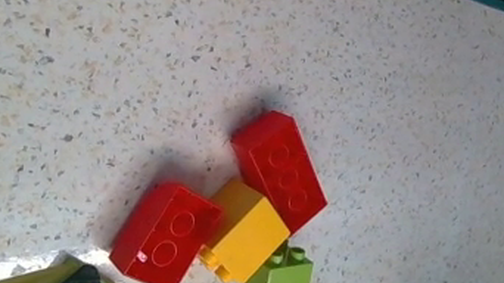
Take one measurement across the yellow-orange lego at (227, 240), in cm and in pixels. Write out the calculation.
Physical span ≈ 4.3 cm
Edge pixels: (204, 263), (267, 201)
Span in pixels = √((267 - 204)² + (263 - 201)²) = 88 px
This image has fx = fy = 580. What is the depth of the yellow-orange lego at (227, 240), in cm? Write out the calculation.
Distance from the camera = focal length × physical span / span in pixels = 580 × 4.3 / 88 = 28.3 cm
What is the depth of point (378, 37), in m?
0.37
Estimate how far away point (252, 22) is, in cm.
30.7
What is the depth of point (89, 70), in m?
0.26
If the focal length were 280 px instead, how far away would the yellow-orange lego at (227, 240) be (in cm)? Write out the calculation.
Distance from the camera = focal length × physical span / span in pixels = 280 × 4.3 / 88 = 13.7 cm
